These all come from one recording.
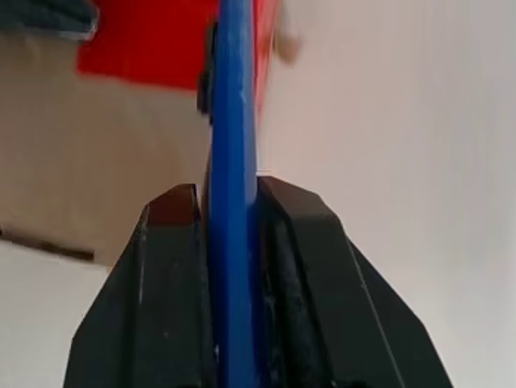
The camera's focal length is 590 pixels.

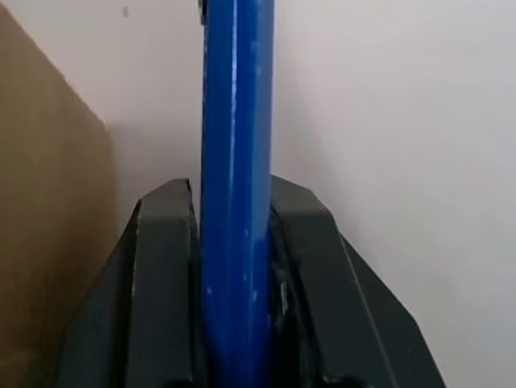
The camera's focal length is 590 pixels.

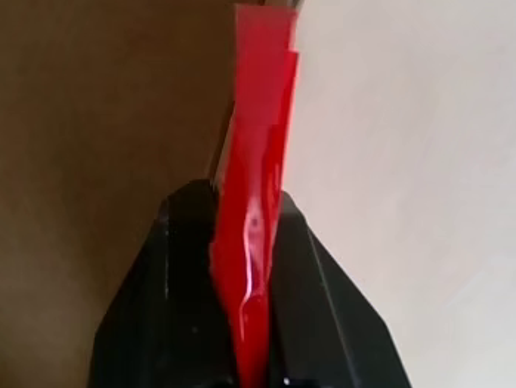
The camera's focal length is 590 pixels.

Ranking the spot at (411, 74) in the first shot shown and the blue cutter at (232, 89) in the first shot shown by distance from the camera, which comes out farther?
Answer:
The spot at (411, 74) in the first shot shown
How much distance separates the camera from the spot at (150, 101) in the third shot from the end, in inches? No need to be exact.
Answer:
~6 inches
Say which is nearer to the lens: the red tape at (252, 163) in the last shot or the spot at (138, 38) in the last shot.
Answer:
The red tape at (252, 163) in the last shot
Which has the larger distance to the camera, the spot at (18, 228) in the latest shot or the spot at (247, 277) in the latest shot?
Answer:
The spot at (18, 228) in the latest shot
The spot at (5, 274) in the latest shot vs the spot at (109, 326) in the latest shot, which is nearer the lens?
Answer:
The spot at (109, 326) in the latest shot
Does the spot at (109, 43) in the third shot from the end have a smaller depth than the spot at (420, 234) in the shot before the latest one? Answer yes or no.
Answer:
No
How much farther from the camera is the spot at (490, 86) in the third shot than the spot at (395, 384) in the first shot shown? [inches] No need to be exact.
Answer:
4 inches
